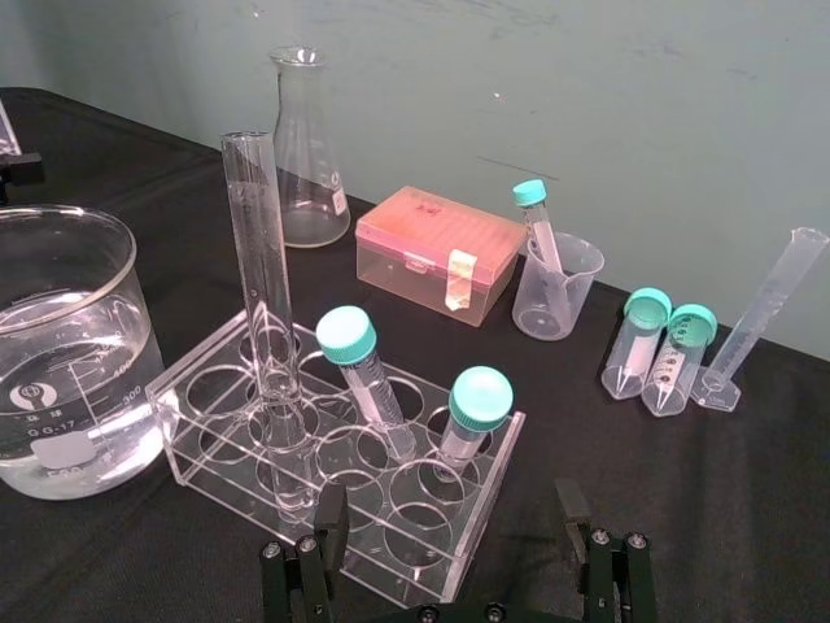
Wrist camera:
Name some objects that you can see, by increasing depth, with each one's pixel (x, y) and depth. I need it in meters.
glass test tube: [480, 399]; 0.208 m
glass beaker: [79, 352]; 0.208 m
clear plastic cup: [624, 375]; 0.353 m
orange-lidded plastic box: [451, 258]; 0.369 m
clear plastic cup: [549, 303]; 0.384 m
glass test tube: [691, 327]; 0.389 m
glass beaker: [314, 205]; 0.437 m

